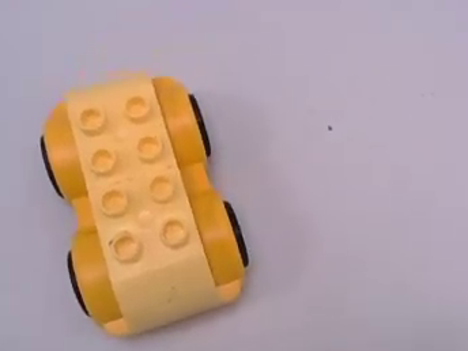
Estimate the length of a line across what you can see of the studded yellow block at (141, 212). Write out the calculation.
Actual span: about 8.8 cm
Endpoints: (101, 84), (176, 320)
Span in the image = sqrt((176 - 101)^2 + (320 - 84)^2) = 248 px
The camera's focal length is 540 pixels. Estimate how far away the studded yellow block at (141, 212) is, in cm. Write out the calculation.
Distance = focal length * actual span / span in the image = 540 * 8.8 / 248 = 19.2 cm
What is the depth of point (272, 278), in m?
0.21
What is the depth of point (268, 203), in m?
0.22
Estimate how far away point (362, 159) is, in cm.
23.3
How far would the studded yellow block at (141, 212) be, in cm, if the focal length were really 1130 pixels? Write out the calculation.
Distance = focal length * actual span / span in the image = 1130 * 8.8 / 248 = 40.1 cm
